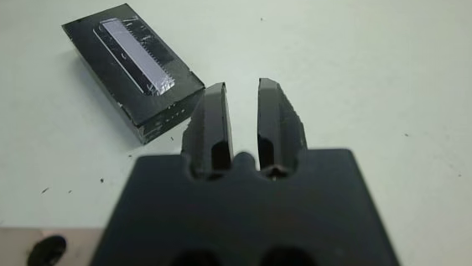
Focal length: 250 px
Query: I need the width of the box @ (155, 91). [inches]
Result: Looks like 2.3 inches.
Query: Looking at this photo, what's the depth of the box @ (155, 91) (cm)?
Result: That's 17.7 centimeters.
